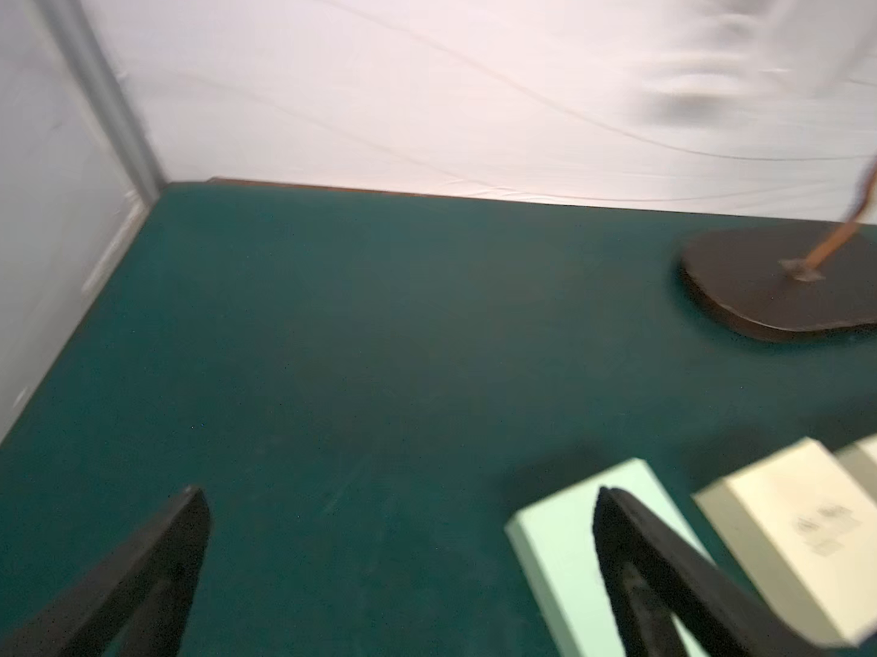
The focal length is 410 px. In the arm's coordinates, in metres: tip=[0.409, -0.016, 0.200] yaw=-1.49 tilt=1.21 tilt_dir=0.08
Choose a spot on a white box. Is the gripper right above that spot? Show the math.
White box: pixel (834, 567)
Where the gripper would land: (402, 613)
Gap right in the image ≈ 0.238 m
Gap up in the image ≈ 0.015 m
Image right, in the arm's axes = (cos(yaw), sin(yaw)) = (cos(-1.49), sin(-1.49)) = (0.081, -0.997)
Image up, in the arm's axes = (-sin(yaw), cos(yaw)) = (0.997, 0.081)
Move = gap right · image right + gap up · image up = 0.238 · (0.081, -0.997) + 0.015 · (0.997, 0.081) = (0.034, -0.236) m
Target = tip + move = (0.409, -0.016) + (0.034, -0.236) = (0.443, -0.252) m
Length of the move = √(0.034² + (-0.236)²) = 0.238 m
Lined up (within 0.02 m)? 0.238 ≥ 0.02, so no
